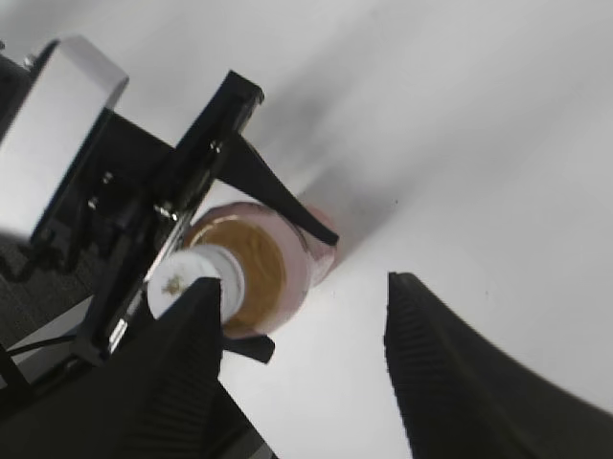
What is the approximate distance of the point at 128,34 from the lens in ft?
1.35

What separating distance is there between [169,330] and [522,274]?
12.48 inches

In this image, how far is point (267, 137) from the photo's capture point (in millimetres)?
387

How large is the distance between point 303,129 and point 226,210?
0.591ft

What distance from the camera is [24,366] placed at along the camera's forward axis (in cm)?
66.1

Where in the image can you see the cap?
[192,277]

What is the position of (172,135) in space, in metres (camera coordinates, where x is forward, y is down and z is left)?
(0.404, -0.066, 0.117)

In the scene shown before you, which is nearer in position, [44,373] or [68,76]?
[68,76]

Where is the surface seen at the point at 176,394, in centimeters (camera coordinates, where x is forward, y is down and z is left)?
(8.5, 3.3, 2.4)

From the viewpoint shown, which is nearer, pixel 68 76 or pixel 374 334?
pixel 68 76

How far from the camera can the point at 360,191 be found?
1.218ft

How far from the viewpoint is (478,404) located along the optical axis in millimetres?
67

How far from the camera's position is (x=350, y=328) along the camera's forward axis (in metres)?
0.37

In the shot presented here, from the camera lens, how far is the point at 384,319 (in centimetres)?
36.7

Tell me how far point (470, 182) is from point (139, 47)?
0.30m

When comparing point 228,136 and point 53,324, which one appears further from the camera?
point 53,324

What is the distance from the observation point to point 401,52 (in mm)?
365

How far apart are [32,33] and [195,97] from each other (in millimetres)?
174
